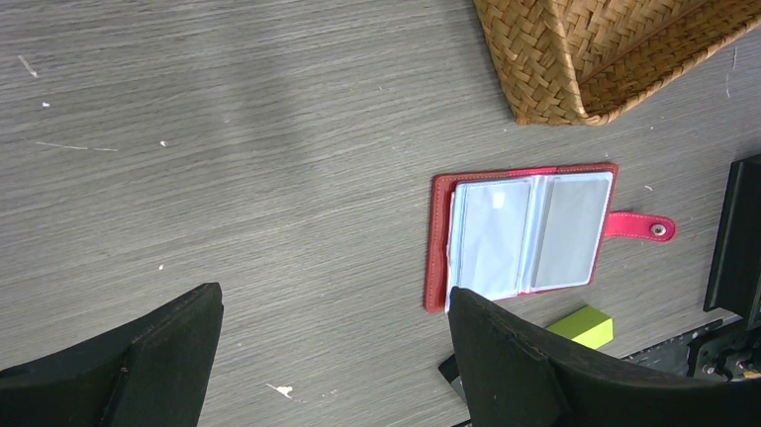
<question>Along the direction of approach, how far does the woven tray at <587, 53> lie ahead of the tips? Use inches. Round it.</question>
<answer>8 inches.</answer>
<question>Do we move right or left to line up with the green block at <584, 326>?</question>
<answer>Right.</answer>
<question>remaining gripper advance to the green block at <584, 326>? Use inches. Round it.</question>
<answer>4 inches.</answer>
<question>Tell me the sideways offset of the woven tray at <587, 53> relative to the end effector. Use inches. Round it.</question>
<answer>Right: 7 inches.</answer>
